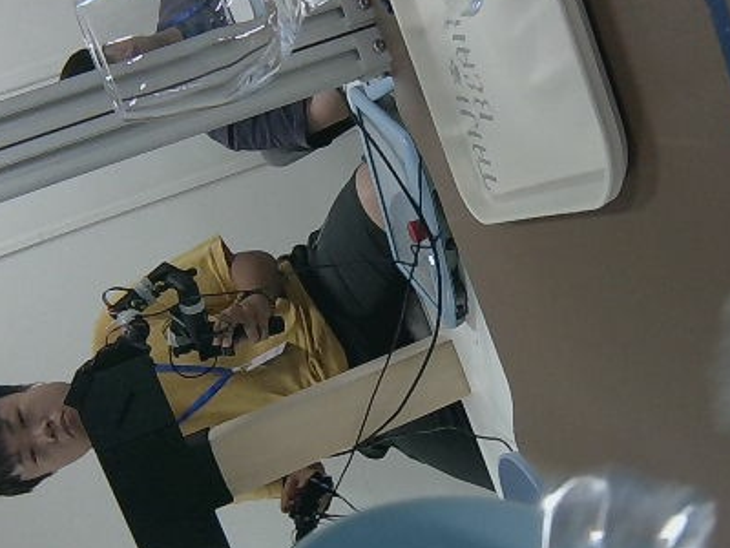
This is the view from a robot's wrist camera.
> Determine whether the spot at pixel [229, 426] is positioned farther from the camera than the spot at pixel [670, 302].
yep
> Depth of the spot at pixel [418, 351] from the viewer (cm)? Number only.
129
> Estimate the camera's range to the spot at pixel [254, 444]. [cm] Number only.
125
> Guess how far the spot at pixel [581, 413] is from the lens. [cm] Number only.
54
> What's the range from the camera to the spot at pixel [533, 231] (cm)? Number only.
51
> What distance is the spot at pixel [185, 547] from the camera at (cm)? Number only.
123
> The spot at pixel [254, 444] from the spot at pixel [670, 302], distance (cm)? Number only.
95
